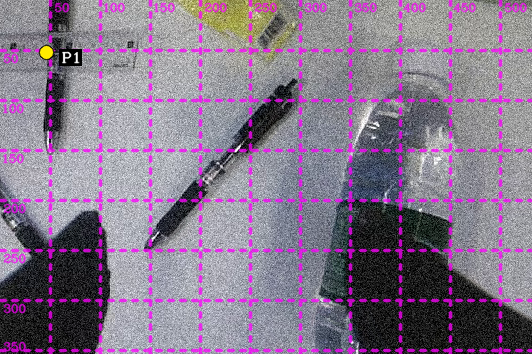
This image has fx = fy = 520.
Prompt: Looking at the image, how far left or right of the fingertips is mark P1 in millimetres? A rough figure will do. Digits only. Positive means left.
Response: 125

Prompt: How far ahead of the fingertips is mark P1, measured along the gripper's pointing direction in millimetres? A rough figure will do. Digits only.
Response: 274

